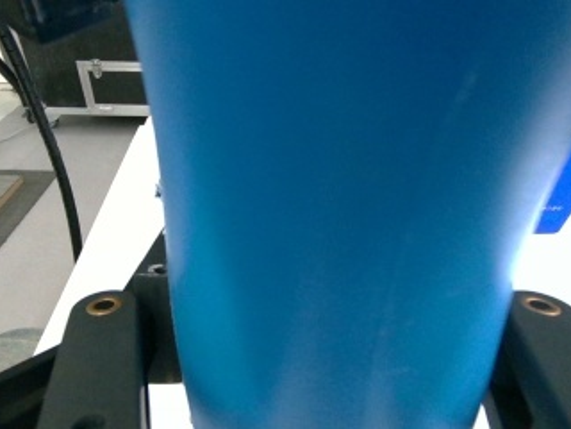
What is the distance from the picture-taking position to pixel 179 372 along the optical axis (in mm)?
79

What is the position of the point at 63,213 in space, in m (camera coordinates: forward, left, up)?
(1.357, 0.809, 0.003)

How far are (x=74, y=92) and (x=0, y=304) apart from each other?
105.4cm

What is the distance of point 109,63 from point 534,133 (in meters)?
1.875

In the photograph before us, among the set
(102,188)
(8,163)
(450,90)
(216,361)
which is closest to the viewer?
(450,90)

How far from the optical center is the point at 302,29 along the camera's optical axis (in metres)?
0.034

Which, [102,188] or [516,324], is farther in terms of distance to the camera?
[102,188]

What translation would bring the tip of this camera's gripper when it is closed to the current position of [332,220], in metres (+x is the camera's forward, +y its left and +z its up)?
(-0.070, -0.004, 0.006)

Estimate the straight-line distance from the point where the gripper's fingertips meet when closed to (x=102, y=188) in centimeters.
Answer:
153.4

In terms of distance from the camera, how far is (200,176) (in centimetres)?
4.5

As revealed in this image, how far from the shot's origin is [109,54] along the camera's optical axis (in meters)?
1.598

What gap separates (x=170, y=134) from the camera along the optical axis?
1.76 inches

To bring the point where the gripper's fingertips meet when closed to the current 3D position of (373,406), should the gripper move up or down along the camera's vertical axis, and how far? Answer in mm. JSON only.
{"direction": "down", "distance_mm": 23}

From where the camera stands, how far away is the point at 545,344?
0.211ft

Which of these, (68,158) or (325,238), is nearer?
(325,238)

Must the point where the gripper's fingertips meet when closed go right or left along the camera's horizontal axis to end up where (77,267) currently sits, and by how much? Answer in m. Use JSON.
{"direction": "left", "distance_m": 0.151}

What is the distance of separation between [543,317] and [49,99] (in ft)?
6.751

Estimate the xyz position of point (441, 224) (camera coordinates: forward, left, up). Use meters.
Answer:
(0.044, -0.017, -0.001)

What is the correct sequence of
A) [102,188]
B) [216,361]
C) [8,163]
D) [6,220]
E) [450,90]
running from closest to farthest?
[450,90] → [216,361] → [6,220] → [102,188] → [8,163]

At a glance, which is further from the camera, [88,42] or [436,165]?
[88,42]

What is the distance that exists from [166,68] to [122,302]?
1.91 inches

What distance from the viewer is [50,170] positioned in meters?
1.567

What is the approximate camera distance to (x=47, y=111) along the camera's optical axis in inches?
68.23

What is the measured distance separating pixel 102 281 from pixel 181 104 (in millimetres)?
254

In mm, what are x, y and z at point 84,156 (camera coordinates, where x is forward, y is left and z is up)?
(1654, 888, 257)

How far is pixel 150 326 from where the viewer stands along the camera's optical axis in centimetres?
7.7

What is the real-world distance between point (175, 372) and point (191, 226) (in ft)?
0.146
